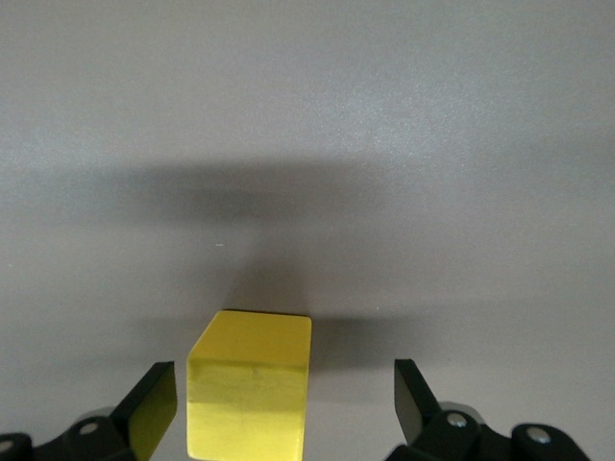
Input: Depth of the yellow block at 252,385 from the viewer? Use mm. No need to be exact.
Output: 148mm
Input: Distance of the point at 316,374 from the lens? Use mm. No need to be exact.
Output: 199mm
Input: how far the yellow block at 252,385 from the point at 505,201
Use mm. No need to be exact.
Output: 143mm
Input: please estimate depth for the point at 458,412
Use mm. No need to be exact.
Output: 106mm
